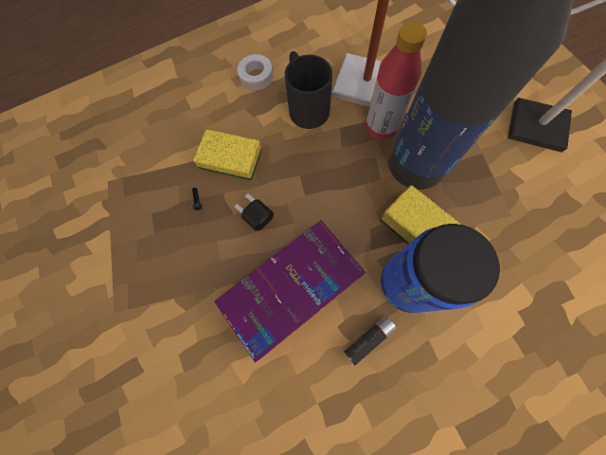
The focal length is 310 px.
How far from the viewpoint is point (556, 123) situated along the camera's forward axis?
1.521ft

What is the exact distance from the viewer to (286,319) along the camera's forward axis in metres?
0.370

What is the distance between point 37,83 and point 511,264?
7.779 feet

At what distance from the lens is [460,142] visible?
1.107 ft

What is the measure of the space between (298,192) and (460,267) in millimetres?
256

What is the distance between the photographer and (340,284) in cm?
38.0

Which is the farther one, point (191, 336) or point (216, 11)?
point (216, 11)

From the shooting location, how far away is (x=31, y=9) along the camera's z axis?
6.254 ft

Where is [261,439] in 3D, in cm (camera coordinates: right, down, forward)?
(-4.9, 25.4, 36.8)

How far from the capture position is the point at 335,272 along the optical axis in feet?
1.261

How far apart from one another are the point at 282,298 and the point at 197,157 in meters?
0.245

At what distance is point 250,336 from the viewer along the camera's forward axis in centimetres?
36.5

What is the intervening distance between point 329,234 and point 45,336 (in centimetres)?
40.6

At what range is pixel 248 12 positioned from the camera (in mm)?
575

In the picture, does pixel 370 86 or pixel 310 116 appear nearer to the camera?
pixel 310 116

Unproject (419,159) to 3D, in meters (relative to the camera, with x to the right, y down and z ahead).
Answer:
(0.148, -0.085, 0.387)

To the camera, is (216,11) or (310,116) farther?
(216,11)

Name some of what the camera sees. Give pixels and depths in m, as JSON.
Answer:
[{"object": "plug", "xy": [256, 213], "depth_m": 0.427}, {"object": "battery", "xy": [370, 340], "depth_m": 0.377}, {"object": "sponge", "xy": [228, 154], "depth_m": 0.456}, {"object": "bottle", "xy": [396, 81], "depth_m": 0.372}]
